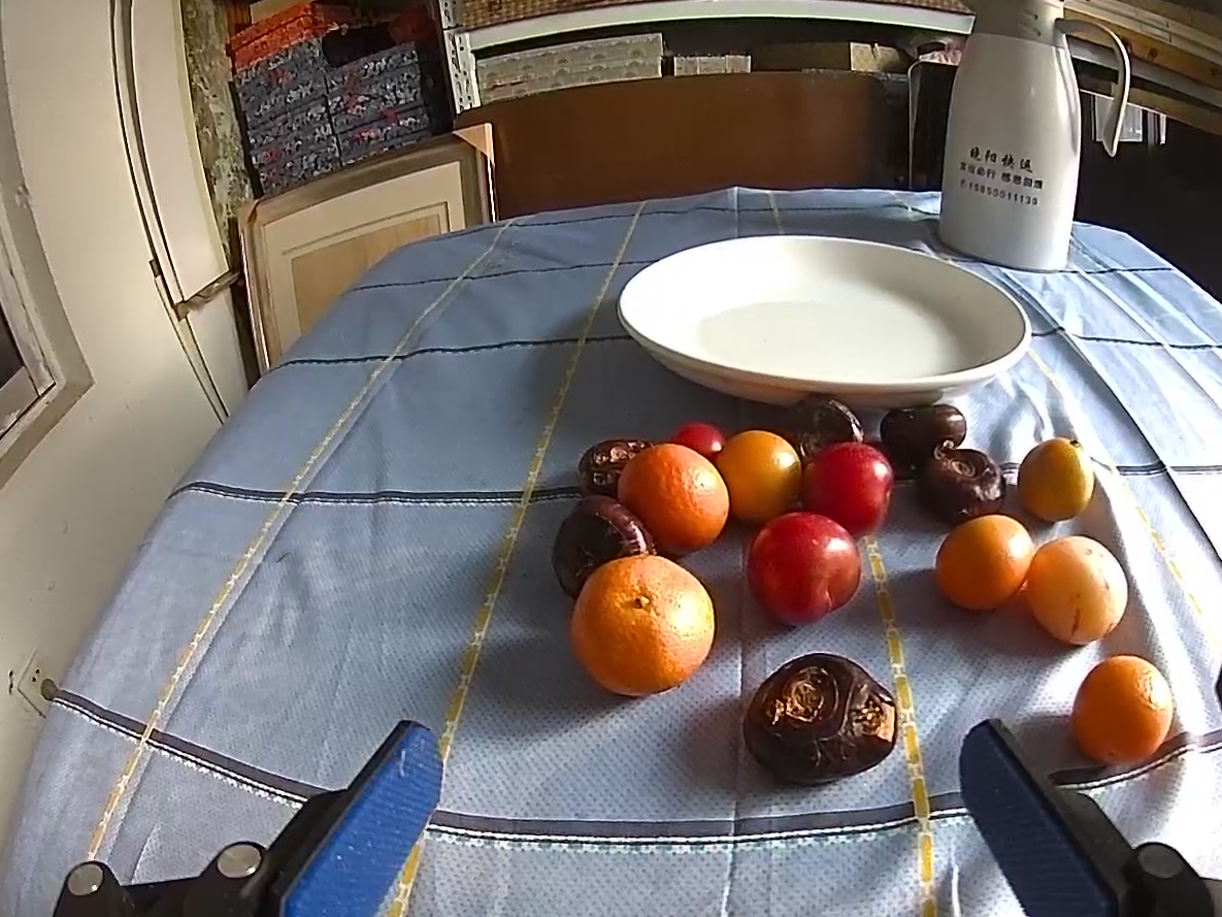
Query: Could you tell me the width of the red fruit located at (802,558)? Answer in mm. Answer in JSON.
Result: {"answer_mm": 40}
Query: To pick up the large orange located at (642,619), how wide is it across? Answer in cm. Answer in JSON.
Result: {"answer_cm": 4.7}
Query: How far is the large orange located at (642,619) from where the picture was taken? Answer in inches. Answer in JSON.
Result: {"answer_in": 7.7}
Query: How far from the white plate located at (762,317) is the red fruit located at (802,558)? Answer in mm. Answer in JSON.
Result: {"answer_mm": 256}
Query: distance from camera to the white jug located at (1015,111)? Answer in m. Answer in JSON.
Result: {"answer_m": 0.419}
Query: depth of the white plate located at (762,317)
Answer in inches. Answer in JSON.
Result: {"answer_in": 16.3}
